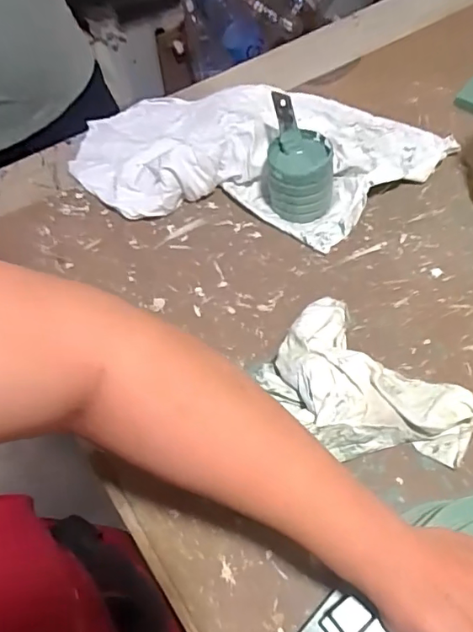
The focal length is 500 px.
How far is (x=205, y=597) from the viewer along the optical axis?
35.9 cm

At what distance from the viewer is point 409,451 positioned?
0.400 m

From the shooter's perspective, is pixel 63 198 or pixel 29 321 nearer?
pixel 29 321

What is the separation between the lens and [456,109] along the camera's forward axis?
0.631 m

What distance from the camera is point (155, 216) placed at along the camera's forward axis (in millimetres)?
586

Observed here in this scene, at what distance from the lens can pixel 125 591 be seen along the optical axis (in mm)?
317

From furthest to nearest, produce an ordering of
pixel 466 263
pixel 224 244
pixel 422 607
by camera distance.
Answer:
1. pixel 224 244
2. pixel 466 263
3. pixel 422 607

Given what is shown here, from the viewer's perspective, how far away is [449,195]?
0.560 metres

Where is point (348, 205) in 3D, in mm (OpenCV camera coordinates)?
(127, -118, 564)

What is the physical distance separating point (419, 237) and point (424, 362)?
0.154m

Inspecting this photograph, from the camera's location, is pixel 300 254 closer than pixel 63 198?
Yes

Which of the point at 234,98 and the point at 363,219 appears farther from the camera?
the point at 234,98

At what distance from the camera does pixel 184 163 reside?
0.569m

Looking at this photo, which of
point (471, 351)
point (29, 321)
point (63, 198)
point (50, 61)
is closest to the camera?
point (29, 321)

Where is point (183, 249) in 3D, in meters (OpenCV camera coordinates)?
(-0.050, -0.066, 0.568)

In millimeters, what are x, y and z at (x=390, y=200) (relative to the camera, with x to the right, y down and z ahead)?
(176, -126, 565)

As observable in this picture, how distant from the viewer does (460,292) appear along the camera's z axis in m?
0.483

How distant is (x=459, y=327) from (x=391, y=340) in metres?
0.069

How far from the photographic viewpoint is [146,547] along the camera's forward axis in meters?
0.393

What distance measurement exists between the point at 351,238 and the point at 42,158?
392mm

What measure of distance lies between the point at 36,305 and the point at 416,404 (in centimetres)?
30.5

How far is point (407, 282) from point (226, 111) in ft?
0.919

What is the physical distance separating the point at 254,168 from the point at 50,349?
1.318 ft
